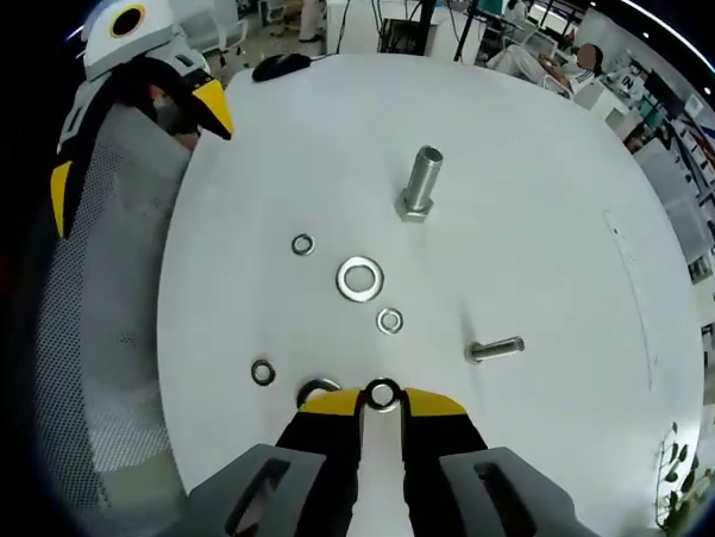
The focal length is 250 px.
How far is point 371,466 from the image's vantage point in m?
0.133

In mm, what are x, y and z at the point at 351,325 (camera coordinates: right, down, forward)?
(-4, 40, 173)

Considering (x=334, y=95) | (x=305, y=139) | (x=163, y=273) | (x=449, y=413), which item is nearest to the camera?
(x=449, y=413)

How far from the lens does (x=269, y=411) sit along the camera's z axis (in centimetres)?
14.8

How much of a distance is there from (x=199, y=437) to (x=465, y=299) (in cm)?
23.9

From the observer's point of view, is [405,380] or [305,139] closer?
[405,380]

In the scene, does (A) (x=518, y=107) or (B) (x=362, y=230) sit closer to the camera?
(B) (x=362, y=230)

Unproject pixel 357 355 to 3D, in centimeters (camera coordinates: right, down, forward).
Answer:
(0.0, 5.9, 16.5)

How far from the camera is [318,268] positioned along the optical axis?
0.622ft

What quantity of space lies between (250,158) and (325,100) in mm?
138

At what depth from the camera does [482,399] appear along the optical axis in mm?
151

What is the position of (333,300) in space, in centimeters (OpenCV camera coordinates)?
(-1.7, 2.3, 18.0)

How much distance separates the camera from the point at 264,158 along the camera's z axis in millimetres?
239

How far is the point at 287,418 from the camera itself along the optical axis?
0.480ft

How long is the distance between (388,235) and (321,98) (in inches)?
9.45

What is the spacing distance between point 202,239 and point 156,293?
0.236ft

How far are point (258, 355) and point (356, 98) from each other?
12.91 inches

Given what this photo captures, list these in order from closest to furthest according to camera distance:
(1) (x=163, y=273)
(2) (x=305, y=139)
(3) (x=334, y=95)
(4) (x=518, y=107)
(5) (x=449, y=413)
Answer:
(5) (x=449, y=413) → (1) (x=163, y=273) → (2) (x=305, y=139) → (3) (x=334, y=95) → (4) (x=518, y=107)

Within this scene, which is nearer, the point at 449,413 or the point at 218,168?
the point at 449,413

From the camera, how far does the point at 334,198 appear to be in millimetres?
216

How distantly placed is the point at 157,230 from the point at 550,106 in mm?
749

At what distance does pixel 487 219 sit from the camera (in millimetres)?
212

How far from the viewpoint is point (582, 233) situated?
0.704ft
